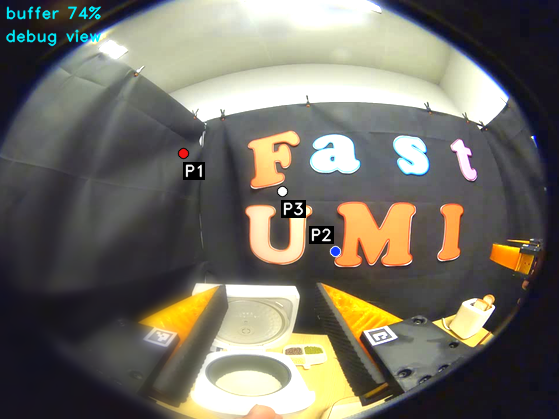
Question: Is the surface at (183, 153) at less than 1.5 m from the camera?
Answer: yes

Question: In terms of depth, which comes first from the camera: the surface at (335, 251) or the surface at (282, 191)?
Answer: Closer: the surface at (335, 251)

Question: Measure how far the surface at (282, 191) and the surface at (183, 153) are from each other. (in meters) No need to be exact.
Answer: Around 0.62 m, point to point.

